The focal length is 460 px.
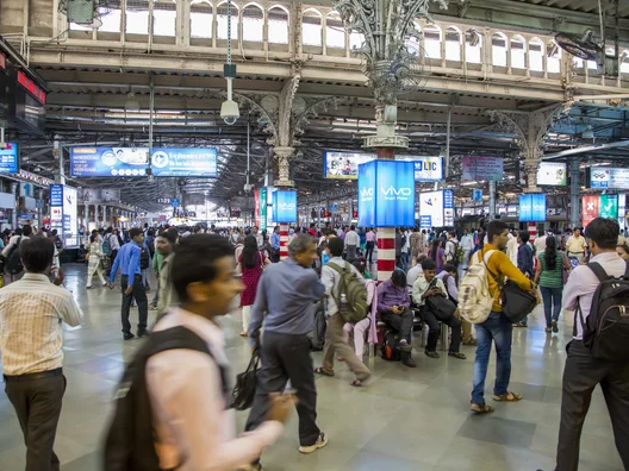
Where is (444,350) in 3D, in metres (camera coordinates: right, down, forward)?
(1.87, 1.65, 6.65)

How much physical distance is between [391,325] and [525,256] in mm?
4262

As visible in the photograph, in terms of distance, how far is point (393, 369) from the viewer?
5772 mm

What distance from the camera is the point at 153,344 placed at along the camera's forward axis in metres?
1.17

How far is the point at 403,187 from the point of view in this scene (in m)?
6.55

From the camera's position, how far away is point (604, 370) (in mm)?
2908

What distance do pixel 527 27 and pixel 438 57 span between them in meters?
5.14

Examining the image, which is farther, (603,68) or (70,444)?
(603,68)

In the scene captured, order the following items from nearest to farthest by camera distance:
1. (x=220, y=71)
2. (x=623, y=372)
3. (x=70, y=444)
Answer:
(x=623, y=372) → (x=70, y=444) → (x=220, y=71)

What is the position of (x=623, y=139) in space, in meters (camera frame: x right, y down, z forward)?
(13.50, -4.19, 20.45)

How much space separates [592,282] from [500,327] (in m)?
1.44

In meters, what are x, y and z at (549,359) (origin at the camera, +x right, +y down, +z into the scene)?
(3.12, 1.65, 6.20)

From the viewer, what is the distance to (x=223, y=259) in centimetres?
138

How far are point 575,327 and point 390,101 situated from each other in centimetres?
455

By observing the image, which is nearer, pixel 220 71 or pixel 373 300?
pixel 373 300

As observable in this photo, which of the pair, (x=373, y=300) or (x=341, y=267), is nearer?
(x=341, y=267)

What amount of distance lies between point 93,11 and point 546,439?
8.05 metres

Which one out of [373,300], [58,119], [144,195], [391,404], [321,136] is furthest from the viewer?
[144,195]

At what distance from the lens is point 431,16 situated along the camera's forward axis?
749cm

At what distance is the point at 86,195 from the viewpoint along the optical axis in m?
29.3

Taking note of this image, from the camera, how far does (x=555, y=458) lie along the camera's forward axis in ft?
11.5

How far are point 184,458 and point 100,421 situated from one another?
3539mm

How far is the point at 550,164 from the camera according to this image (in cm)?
2051
